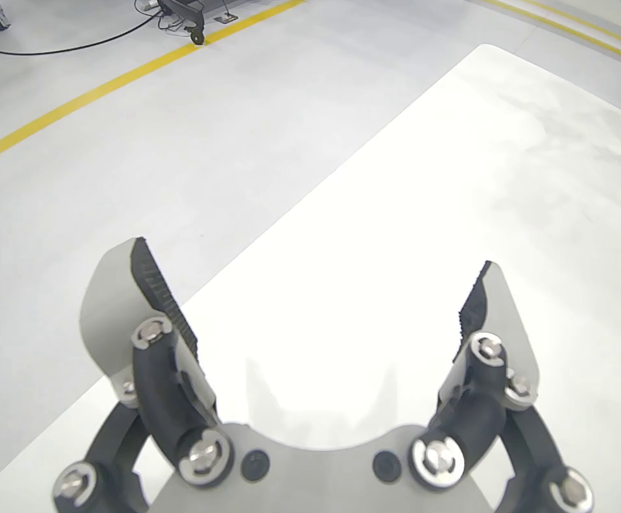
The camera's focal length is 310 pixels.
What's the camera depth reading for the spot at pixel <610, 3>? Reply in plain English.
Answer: It's roughly 1.816 m from the lens.
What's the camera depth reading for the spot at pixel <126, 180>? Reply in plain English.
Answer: It's roughly 1.179 m from the lens.
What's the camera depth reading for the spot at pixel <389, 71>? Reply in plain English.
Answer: It's roughly 1.629 m from the lens.
